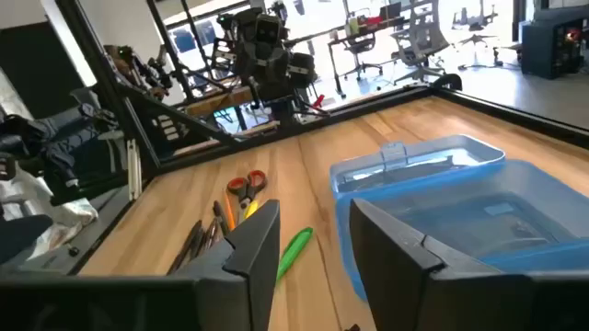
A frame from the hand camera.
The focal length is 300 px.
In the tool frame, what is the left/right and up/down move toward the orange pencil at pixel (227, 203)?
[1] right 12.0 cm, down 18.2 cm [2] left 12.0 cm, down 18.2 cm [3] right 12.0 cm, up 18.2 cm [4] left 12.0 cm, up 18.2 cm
2
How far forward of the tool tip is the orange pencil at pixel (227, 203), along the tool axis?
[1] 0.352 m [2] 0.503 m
1
